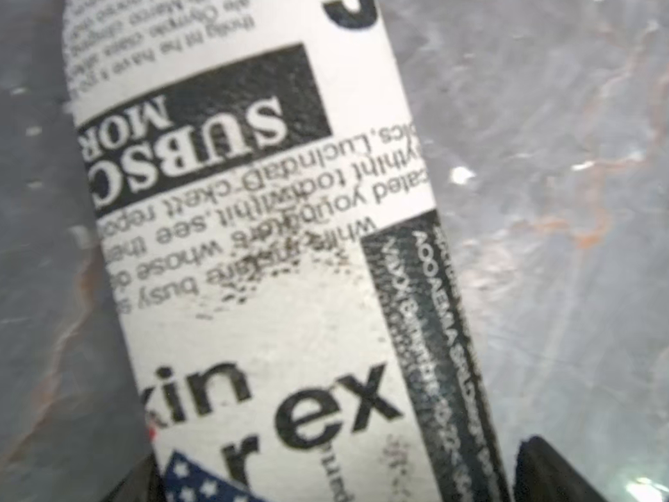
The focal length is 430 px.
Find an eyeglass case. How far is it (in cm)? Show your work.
Position in the image: (249, 230)
Endpoints: (115, 301), (438, 217)
Apparent span = √((438 − 115)² + (301 − 217)²) = 334 px
Real span ≈ 5.9 cm
Depth = focal length × real span ÷ apparent span = 430 × 5.9 ÷ 334 = 7.6 cm
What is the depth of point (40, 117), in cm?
9.6
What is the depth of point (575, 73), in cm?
13.0
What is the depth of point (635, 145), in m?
0.134
